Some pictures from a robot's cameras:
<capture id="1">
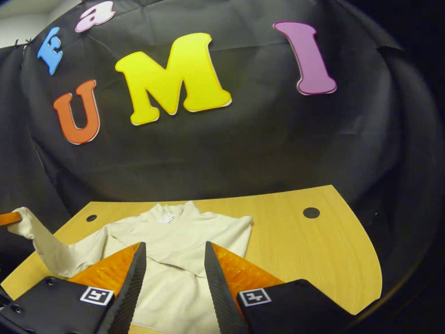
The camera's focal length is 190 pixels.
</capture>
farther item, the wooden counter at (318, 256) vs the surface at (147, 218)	the surface at (147, 218)
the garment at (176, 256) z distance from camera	0.370 m
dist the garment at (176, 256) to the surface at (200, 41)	0.693 m
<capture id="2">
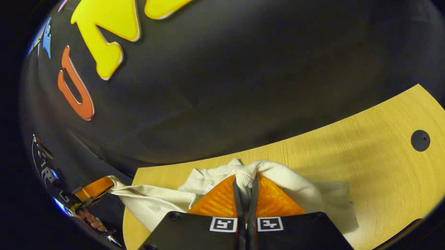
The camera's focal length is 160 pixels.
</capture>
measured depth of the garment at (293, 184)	0.117 m
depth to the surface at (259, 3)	0.131 m
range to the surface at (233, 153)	0.401 m
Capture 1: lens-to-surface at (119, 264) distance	0.091 m
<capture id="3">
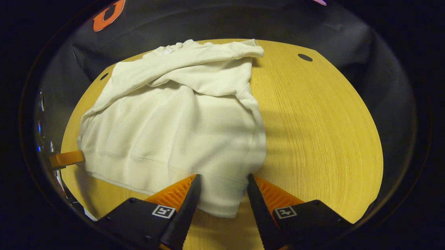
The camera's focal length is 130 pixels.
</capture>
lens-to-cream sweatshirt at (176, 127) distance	0.164 m
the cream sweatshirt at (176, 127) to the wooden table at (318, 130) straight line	0.213 m
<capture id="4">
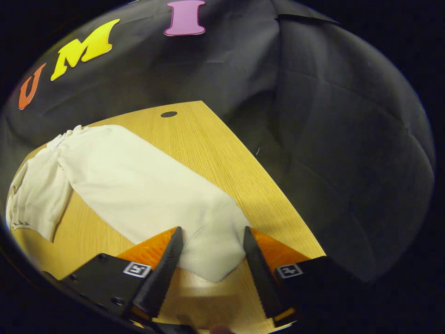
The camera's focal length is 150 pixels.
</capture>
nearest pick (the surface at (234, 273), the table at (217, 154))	the surface at (234, 273)
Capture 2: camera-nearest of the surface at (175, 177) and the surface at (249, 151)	the surface at (249, 151)
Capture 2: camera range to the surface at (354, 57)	0.152 m
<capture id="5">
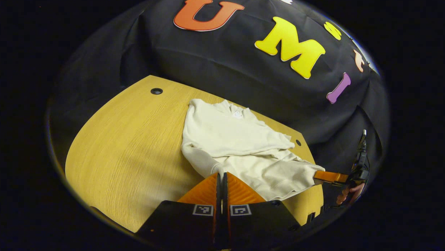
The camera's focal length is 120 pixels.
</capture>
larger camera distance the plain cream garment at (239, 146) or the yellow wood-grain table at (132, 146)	the plain cream garment
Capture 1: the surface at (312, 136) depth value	0.550 m
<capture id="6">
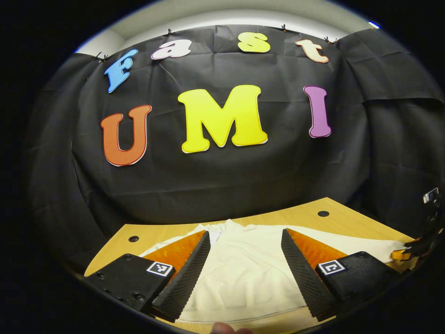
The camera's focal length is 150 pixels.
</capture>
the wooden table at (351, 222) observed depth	0.362 m
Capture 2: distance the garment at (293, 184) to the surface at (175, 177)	0.435 m
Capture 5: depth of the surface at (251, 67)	0.449 m
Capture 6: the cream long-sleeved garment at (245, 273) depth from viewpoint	0.253 m
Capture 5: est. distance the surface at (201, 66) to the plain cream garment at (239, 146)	0.422 m
